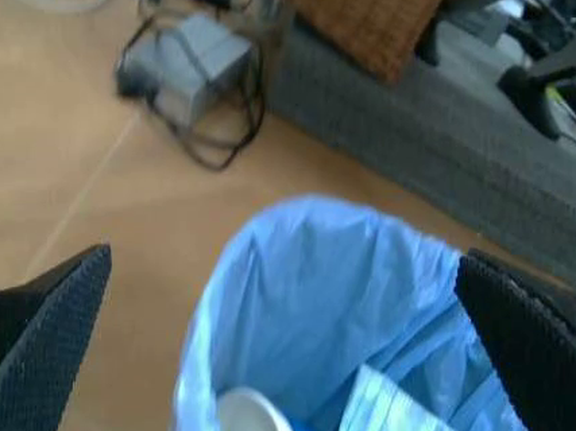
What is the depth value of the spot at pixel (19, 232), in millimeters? About 478 millimeters
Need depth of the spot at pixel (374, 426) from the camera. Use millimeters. About 321 millimeters
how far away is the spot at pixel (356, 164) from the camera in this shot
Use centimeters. About 89.6 centimeters
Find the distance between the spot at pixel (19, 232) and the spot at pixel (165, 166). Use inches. About 8.9 inches
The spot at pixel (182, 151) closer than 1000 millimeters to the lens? Yes
